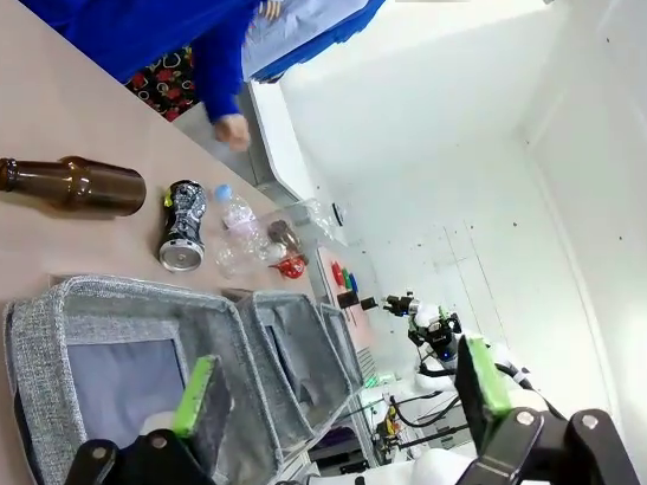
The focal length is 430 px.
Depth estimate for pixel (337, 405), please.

Approximately 0.72 m

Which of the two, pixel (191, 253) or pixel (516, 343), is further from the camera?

Pixel (516, 343)

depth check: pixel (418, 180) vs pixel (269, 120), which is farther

Pixel (418, 180)

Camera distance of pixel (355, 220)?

Approximately 3.67 m

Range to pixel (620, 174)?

Approximately 2.24 m

